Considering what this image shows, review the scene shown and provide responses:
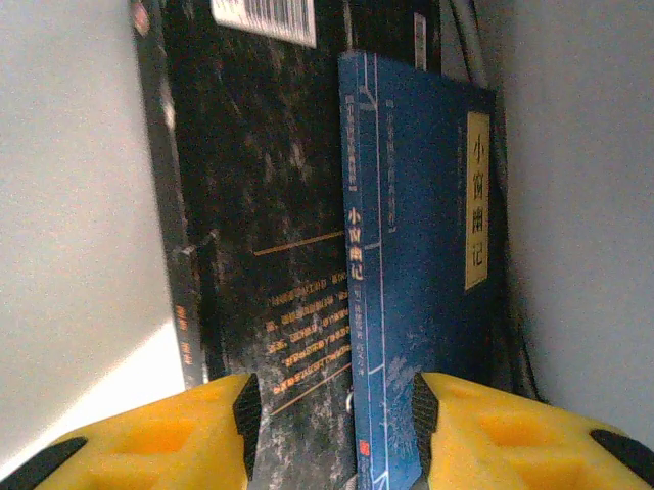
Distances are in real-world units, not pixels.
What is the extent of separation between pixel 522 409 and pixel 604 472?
0.017 m

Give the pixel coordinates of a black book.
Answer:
(266,204)

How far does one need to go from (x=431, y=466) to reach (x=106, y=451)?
0.060 metres

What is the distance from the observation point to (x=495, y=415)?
7.0cm

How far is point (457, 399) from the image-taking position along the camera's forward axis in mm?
74

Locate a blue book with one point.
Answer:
(419, 255)

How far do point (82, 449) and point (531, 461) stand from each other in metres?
0.068

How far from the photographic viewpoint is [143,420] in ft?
0.229

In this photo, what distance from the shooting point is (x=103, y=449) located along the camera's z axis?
60mm

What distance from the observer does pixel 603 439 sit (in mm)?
61

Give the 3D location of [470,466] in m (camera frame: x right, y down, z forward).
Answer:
(0.021, 0.033, 0.059)

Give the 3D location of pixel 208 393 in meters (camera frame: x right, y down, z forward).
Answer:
(-0.024, 0.030, 0.080)

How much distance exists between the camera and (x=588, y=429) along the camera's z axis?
0.064 meters

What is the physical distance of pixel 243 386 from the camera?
82 mm

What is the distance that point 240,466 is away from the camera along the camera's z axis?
7.7 centimetres
